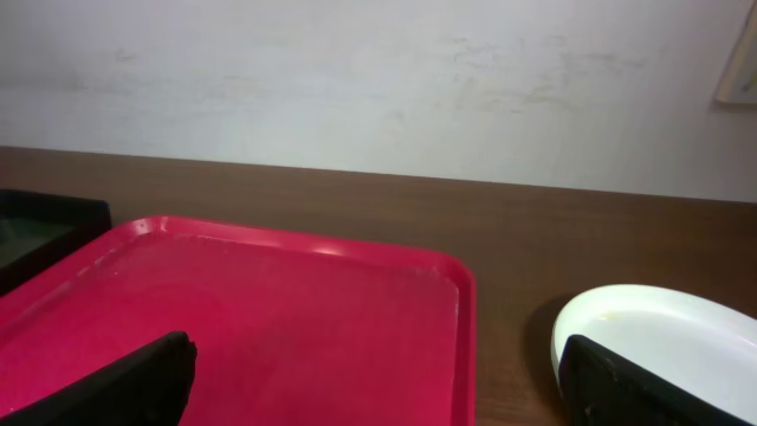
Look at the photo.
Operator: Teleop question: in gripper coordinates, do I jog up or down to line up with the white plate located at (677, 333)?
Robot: Move down.
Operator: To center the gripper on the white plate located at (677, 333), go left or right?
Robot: Right, judging by the image.
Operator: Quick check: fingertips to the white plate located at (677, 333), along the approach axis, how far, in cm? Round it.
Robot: Still 18 centimetres.
